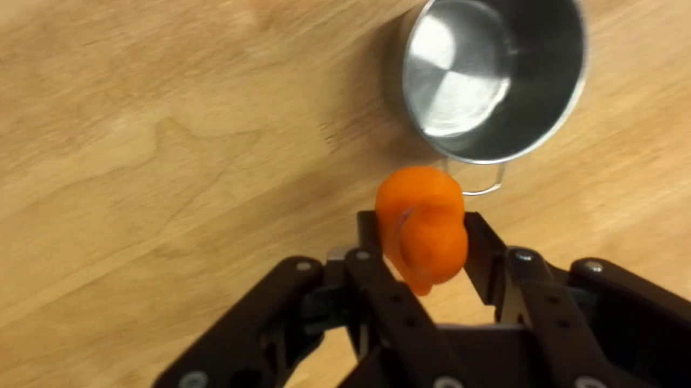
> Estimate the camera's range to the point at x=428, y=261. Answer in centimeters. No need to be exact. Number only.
14
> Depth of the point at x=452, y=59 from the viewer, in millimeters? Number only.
250
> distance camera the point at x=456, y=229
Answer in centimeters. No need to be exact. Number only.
14
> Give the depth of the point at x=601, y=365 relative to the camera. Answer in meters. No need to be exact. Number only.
0.07
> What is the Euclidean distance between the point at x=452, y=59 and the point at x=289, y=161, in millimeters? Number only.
123
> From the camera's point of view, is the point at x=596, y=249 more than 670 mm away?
Nope.
